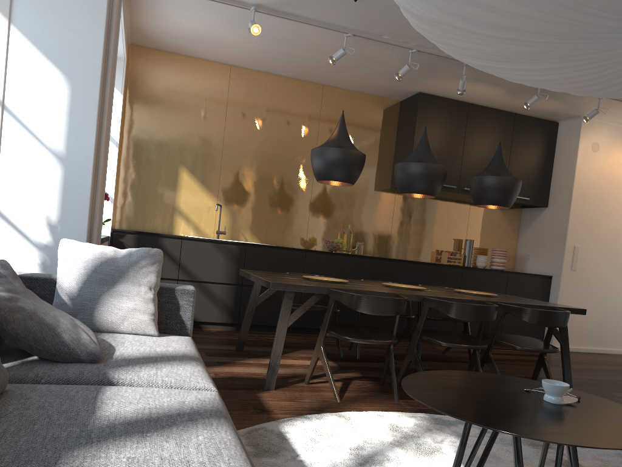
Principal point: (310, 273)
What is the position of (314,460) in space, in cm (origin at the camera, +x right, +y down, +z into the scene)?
(1, 80, 232)

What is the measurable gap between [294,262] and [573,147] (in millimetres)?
3678

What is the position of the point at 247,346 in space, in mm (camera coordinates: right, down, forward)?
(-550, 632, 4655)

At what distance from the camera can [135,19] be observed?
4.86m

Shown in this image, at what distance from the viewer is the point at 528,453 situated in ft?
8.92

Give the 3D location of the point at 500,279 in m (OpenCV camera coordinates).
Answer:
(2.23, 0.06, 6.31)

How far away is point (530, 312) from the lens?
12.0ft

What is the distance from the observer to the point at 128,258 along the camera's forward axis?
2.56m

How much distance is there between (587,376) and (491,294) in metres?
1.43

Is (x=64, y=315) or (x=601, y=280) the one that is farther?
(x=601, y=280)

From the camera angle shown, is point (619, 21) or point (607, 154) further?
point (607, 154)

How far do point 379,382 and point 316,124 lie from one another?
3436 mm

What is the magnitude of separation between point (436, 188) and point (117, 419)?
3271 mm

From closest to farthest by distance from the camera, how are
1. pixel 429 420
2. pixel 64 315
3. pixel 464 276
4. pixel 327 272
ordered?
1. pixel 64 315
2. pixel 429 420
3. pixel 327 272
4. pixel 464 276

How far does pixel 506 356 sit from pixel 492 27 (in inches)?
195

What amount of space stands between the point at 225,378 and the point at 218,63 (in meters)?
3.76

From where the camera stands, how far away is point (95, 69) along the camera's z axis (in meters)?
2.87

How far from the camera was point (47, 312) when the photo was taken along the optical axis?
6.25 ft

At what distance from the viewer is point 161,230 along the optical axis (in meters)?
5.77

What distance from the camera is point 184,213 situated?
5.83 meters

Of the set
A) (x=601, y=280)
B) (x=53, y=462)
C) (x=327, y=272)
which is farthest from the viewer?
(x=601, y=280)

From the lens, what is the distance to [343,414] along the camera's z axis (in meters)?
3.01

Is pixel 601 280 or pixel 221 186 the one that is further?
pixel 601 280
